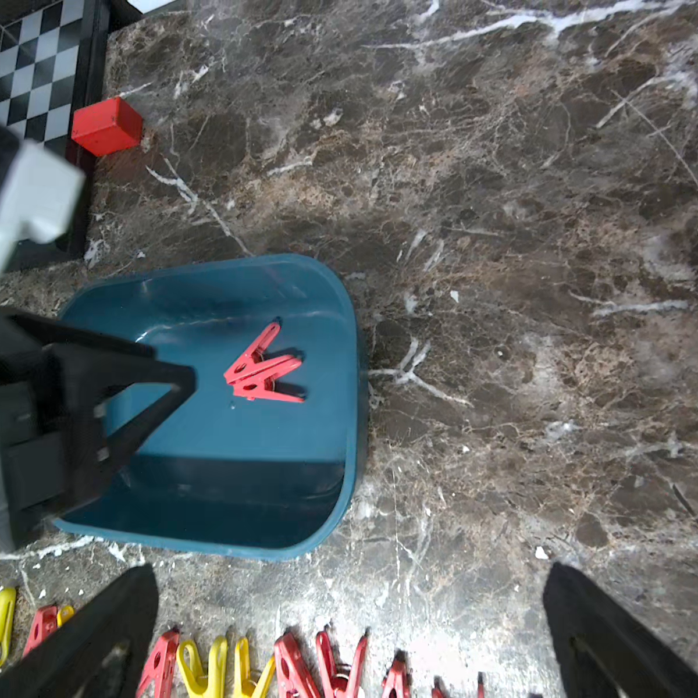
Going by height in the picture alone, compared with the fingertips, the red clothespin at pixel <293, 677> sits lower.
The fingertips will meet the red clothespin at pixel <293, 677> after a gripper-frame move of 1.4 in to the left, 7.8 in down and 3.1 in forward.
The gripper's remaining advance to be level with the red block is 14.1 in.
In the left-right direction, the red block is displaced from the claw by 9.1 in to the left.
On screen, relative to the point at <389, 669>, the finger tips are higher.
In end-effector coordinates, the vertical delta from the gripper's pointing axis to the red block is 4.1 in up.
